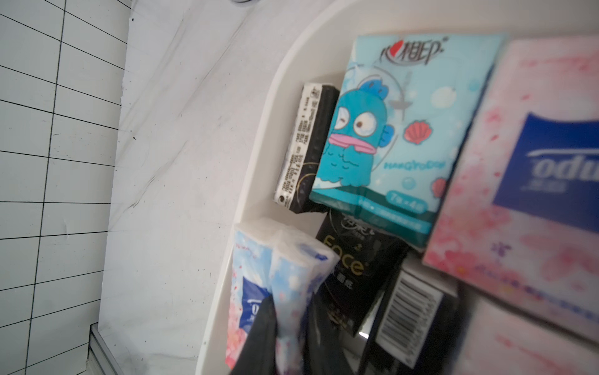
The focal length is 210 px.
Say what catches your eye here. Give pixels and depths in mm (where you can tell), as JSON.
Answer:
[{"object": "pale blue-and-pink pack", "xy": [294, 268]}, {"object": "teal pack", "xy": [405, 130], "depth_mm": 80}, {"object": "box wall", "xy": [263, 130], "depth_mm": 109}]

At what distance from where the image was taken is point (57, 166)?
39.6cm

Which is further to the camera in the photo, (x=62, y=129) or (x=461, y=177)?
(x=62, y=129)

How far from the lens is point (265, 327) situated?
7.2 centimetres

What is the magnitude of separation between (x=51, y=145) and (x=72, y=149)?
0.03 metres

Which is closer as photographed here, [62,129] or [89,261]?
[62,129]

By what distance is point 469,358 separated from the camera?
6.8 centimetres

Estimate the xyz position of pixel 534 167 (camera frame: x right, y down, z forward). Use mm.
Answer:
(70, -5, 61)

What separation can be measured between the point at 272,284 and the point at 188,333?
0.23 metres

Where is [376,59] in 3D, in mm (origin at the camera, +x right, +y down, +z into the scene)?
(35, -50, 88)

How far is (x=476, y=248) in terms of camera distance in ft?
0.22

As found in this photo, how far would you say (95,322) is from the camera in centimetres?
45.5

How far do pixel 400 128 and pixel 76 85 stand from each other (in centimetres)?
57.3

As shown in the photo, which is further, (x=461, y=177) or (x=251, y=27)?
(x=251, y=27)

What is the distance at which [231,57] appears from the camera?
244 millimetres

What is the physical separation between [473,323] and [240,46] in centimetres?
27.8

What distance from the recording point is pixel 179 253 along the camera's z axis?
0.902ft

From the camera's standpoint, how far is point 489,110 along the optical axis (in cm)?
6.7
